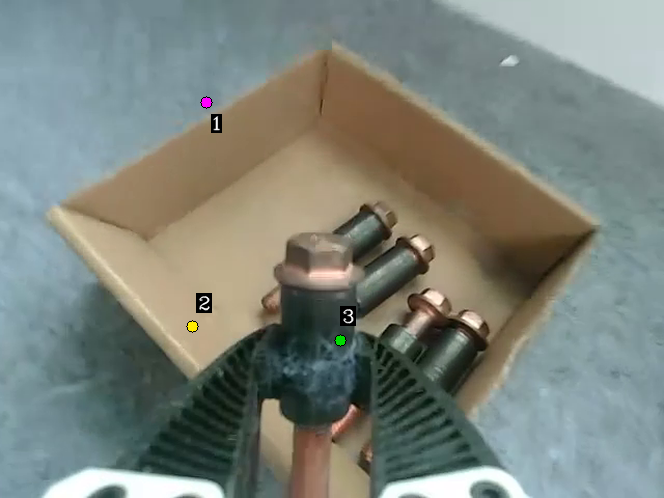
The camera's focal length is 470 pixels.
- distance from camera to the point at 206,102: 0.273 m.
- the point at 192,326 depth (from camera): 0.171 m.
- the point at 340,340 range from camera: 0.103 m.
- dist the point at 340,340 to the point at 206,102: 0.215 m.
